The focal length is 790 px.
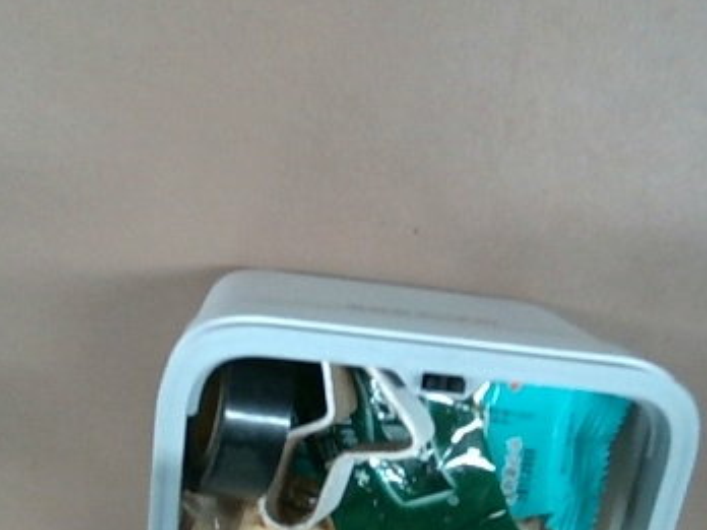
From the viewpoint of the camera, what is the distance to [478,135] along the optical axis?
31.8 centimetres

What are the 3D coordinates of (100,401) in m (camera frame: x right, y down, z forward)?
(-0.104, 0.056, 0.321)

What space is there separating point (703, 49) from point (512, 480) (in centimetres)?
19.5

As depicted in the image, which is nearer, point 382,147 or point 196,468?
point 196,468

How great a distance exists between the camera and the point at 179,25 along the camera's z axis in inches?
11.92

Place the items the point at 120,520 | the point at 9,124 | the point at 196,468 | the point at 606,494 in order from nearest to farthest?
the point at 196,468
the point at 606,494
the point at 9,124
the point at 120,520

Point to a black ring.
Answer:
(244,431)

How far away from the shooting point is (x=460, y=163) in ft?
1.046

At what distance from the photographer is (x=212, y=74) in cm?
30.6

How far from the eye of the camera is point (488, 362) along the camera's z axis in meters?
0.200

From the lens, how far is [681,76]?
0.321 m

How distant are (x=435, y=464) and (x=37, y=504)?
0.190m

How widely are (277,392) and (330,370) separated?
1.7 cm

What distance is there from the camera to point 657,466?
0.699 ft

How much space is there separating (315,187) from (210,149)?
43mm

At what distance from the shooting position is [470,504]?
0.758ft

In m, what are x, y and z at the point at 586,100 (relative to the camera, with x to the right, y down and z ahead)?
(0.092, -0.064, 0.319)

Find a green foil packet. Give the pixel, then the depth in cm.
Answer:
(419, 526), 22.8 cm

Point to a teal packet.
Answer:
(561, 455)

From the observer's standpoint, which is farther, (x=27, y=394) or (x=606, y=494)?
(x=27, y=394)
